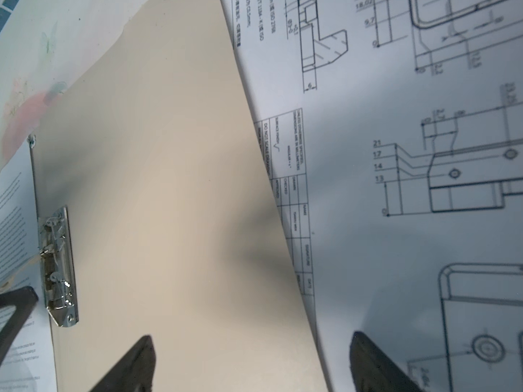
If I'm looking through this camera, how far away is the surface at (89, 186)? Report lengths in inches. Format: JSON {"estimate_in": 8.1}
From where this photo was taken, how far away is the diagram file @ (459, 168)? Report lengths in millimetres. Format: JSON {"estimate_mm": 95}
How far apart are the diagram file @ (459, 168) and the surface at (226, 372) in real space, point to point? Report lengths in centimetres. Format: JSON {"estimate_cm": 14.1}
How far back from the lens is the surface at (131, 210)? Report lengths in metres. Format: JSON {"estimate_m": 0.176}
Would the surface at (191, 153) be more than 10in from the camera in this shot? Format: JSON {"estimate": false}
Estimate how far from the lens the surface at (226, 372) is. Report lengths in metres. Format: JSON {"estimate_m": 0.130}
